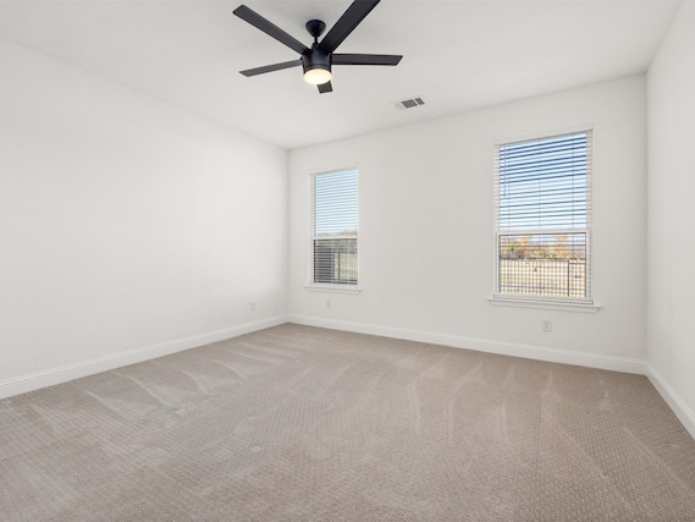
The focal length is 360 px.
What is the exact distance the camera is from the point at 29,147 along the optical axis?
2.82 meters

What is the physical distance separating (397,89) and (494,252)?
2041 millimetres

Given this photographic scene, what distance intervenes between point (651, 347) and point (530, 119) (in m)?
2.46

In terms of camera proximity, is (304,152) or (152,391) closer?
(152,391)

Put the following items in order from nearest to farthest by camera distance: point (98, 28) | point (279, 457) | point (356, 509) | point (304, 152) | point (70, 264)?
point (356, 509) → point (279, 457) → point (98, 28) → point (70, 264) → point (304, 152)

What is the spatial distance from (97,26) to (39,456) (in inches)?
113

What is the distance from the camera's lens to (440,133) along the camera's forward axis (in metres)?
4.39

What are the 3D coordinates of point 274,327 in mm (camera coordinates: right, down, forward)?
(-1106, 984, 5295)

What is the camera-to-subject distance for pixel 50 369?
2.94 meters

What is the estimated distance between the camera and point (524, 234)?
13.0 ft

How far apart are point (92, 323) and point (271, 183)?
9.92 ft

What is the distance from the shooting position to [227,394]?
2823 millimetres

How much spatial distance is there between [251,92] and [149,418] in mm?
3081

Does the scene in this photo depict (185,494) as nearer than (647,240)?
Yes

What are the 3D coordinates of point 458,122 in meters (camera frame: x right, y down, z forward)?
(1.29, -1.62, 4.27)

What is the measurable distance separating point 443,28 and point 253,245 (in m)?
3.49

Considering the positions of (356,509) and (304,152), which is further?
(304,152)

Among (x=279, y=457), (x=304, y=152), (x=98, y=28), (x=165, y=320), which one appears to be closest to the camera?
(x=279, y=457)

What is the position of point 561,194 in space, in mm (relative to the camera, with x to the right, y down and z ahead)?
(2192, -680, 3790)

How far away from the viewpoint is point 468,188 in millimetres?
4227

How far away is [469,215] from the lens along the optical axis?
4224mm

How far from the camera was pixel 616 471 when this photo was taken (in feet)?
6.27

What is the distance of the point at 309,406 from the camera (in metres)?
2.64
